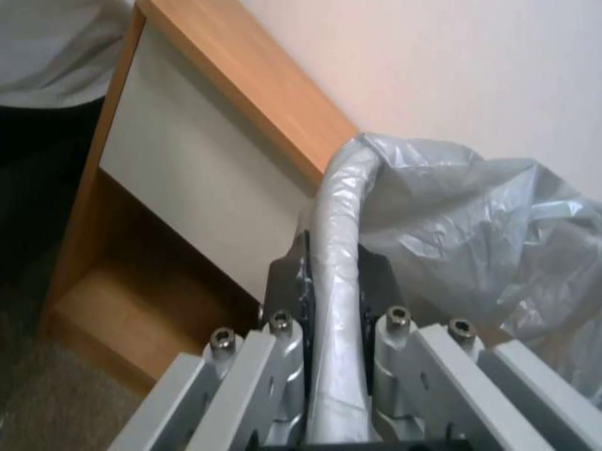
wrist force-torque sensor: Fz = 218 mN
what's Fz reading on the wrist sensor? Fz is reading 218 mN.
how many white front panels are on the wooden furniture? There is one white front panel.
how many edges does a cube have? 12 edges
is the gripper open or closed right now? It's closed on a fold of thin, pale plastic.
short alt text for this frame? Robot gripper with plastic bag near wooden cabinet
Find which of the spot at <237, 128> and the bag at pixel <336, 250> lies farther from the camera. spot at <237, 128>
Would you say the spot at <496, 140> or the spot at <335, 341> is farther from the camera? spot at <496, 140>
